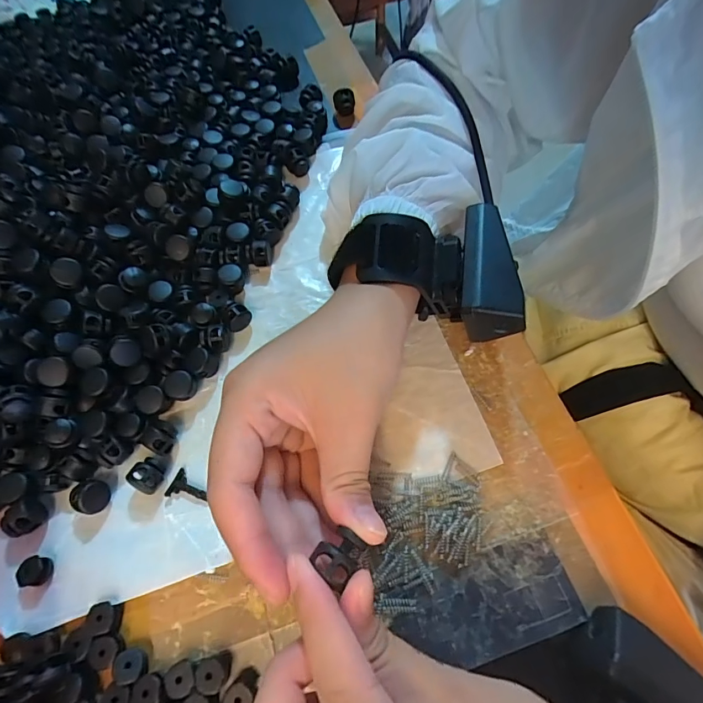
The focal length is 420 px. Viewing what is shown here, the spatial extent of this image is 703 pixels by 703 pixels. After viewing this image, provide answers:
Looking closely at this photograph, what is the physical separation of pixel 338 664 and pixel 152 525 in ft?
0.464

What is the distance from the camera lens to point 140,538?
0.717 feet

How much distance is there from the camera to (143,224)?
0.267 metres

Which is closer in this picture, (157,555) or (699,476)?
(157,555)

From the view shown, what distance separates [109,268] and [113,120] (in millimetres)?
152

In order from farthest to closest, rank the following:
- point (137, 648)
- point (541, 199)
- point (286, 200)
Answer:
1. point (541, 199)
2. point (286, 200)
3. point (137, 648)

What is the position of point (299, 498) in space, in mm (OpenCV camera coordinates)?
(-23, 65, 183)

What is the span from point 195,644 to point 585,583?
7.48 inches

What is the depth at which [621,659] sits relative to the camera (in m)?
0.164

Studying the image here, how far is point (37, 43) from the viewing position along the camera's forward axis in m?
0.377

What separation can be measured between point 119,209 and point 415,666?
0.292 m

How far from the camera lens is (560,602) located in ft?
0.654

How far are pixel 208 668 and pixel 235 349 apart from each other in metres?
0.162

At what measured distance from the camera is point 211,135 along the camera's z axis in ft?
1.040

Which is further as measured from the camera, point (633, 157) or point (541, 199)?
point (541, 199)

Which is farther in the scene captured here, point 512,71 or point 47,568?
point 512,71

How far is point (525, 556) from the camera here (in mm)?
208

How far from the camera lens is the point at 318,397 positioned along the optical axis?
0.171 meters

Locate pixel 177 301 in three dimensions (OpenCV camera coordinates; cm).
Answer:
(-10.9, -3.1, 26.0)

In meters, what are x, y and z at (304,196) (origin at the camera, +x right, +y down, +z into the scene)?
(-0.035, -0.113, 0.304)

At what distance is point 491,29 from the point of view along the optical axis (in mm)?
233

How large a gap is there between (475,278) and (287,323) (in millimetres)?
121

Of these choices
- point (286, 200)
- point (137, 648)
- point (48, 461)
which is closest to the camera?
point (137, 648)
